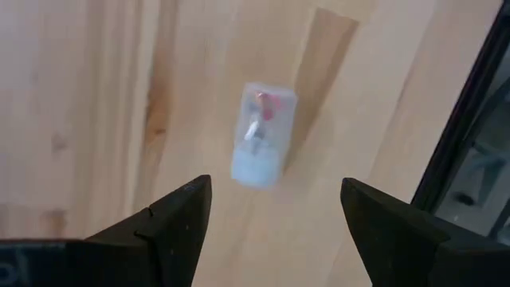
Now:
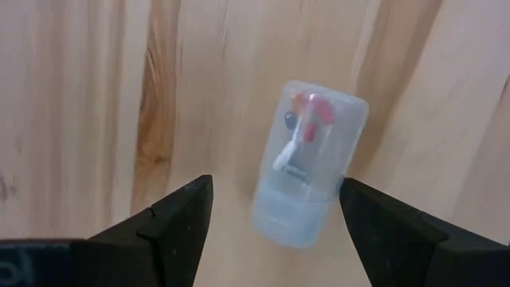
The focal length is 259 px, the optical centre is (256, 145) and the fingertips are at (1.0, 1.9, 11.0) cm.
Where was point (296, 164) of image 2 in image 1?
[259, 135]
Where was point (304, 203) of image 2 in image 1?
[266, 160]
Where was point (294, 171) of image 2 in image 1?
[258, 140]
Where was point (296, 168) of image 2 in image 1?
[259, 138]
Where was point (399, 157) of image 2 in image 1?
[331, 131]
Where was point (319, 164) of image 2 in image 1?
[273, 133]
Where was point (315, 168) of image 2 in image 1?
[271, 136]
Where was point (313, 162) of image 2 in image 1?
[270, 132]
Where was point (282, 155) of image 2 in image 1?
[250, 130]
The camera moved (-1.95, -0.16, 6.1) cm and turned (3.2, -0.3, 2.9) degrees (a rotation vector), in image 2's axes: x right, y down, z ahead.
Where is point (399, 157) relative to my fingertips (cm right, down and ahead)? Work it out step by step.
Match in image 1: (331, 131)
Lens distortion: small
Corrected for the turn = (331, 131) rotated by (-3.2, 0.3, -2.9) degrees = (332, 142)
Disparity in x = 332 - 399 = -67 px
Pixels from centre = 332 - 256 = 76 px
Depth = (focal length × move right - pixels from centre × move ahead) / disparity = (259 × (-1.95) - 76 × 6.1) / (-67) = (-505.05 - 463.6) / (-67) = -968.65 / (-67) = 14.5 cm
Right of the camera = (x - centre x) × depth / focal length = (399 - 256) × 14.5 / 259 = 8.0 cm
Down from the camera = (y - centre y) × depth / focal length = (157 - 145) × 14.5 / 259 = 0.7 cm
From the fingertips = (right, down, depth) - fingertips = (8.0, 0.7, 14.5) - (1.0, 1.9, 11.0) = (7.0, -1.2, 3.5) cm
Between the fingers? no
